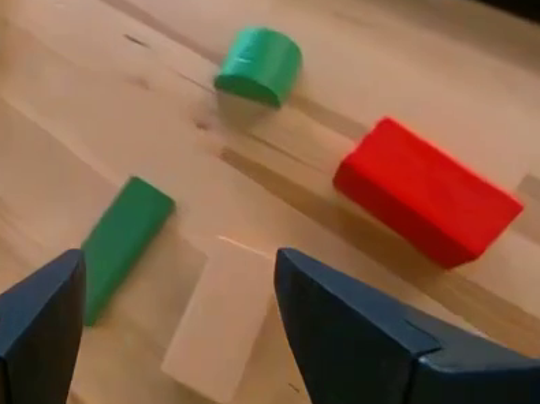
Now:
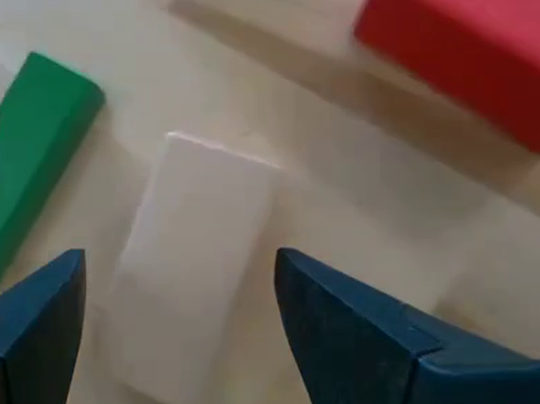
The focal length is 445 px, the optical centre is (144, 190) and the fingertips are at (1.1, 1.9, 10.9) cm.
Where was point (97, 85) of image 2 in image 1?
[173, 200]
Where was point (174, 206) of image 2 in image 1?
[221, 282]
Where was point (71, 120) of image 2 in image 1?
[155, 220]
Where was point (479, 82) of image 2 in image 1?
[403, 223]
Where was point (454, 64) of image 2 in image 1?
[389, 211]
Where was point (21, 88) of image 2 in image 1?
[126, 199]
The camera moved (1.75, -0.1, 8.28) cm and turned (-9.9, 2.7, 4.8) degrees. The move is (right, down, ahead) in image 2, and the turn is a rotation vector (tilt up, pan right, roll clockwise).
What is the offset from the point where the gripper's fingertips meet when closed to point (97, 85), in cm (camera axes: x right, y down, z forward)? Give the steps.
In image 1: (173, 200)
Lens distortion: small
Without the rotation = (173, 200) rotated by (9.9, -2.7, -4.8) degrees = (150, 121)
Disparity in x = 150 − 97 = 53 px
Pixels from centre = 150 − 144 = 6 px
Depth = (focal length × move right − pixels from centre × move ahead) / disparity = (445 × 1.75 − 6 × 8.28) / 53 = (778.75 − 49.68) / 53 = 729.07 / 53 = 13.8 cm
Right of the camera = (x − centre x) × depth / focal length = (97 − 144) × 13.8 / 445 = -1.5 cm
Down from the camera = (y − centre y) × depth / focal length = (85 − 190) × 13.8 / 445 = -3.3 cm
Offset = (right, down, depth) − fingertips = (-1.5, -3.3, 13.8) − (1.1, 1.9, 10.9) = (-2.6, -5.2, 2.9) cm
Would closing now pinch that exact spot? no
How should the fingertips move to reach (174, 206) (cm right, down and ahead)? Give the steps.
In image 1: (221, 282)
Lens distortion: small
Without the rotation = (221, 282) rotated by (9.9, -2.7, -4.8) degrees = (202, 198)
Disparity in x = 202 − 174 = 28 px
Pixels from centre = 202 − 144 = 58 px
Depth = (focal length × move right − pixels from centre × move ahead) / disparity = (445 × 1.75 − 58 × 8.28) / 28 = (778.75 − 480.24) / 28 = 298.51 / 28 = 10.7 cm
Right of the camera = (x − centre x) × depth / focal length = (174 − 144) × 10.7 / 445 = 0.7 cm
Down from the camera = (y − centre y) × depth / focal length = (206 − 190) × 10.7 / 445 = 0.4 cm
Offset = (right, down, depth) − fingertips = (0.7, 0.4, 10.7) − (1.1, 1.9, 10.9) = (-0.4, -1.5, -0.2) cm
Would closing now pinch that exact spot? maybe
